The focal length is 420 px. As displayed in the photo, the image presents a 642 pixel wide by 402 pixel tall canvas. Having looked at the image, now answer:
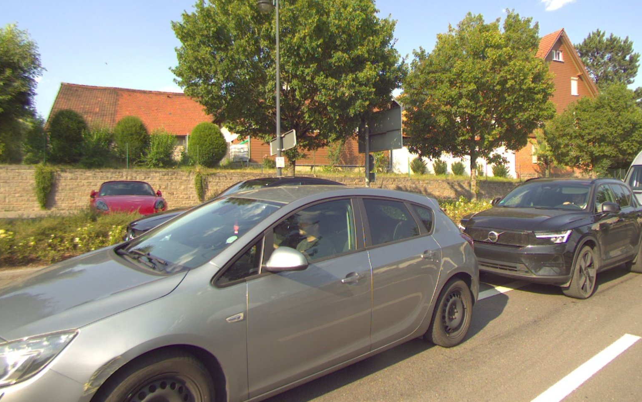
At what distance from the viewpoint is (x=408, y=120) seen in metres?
18.6

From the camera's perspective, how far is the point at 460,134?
1764 cm

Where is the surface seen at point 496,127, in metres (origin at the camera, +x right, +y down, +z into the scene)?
(7.77, -3.15, 18.05)

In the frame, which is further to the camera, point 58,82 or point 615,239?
point 58,82

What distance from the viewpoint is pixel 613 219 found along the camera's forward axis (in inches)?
238

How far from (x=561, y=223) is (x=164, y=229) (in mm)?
4838

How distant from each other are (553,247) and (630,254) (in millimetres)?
2193

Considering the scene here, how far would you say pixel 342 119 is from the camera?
12.9 meters

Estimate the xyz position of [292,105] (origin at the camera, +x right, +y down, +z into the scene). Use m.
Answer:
(-0.91, -2.98, 13.38)

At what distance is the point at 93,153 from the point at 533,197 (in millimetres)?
20156

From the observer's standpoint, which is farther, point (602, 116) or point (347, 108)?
point (602, 116)

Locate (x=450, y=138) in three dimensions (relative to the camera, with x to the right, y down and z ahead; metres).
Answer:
(5.60, -2.59, 17.70)

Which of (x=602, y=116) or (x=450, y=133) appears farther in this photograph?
(x=602, y=116)

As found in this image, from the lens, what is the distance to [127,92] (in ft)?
136

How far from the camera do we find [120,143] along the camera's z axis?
2123 centimetres

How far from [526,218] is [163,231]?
4578 mm

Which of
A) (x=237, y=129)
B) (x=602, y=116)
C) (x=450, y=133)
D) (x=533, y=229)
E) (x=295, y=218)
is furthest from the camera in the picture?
(x=602, y=116)

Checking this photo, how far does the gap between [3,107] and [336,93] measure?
53.8ft

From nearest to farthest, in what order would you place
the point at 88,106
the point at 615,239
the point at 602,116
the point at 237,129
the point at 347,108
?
the point at 615,239 → the point at 347,108 → the point at 237,129 → the point at 602,116 → the point at 88,106

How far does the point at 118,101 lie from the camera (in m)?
39.5

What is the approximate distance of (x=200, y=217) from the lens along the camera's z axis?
12.4ft

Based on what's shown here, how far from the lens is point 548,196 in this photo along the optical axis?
7.56 metres

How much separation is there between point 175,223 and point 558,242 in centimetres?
464
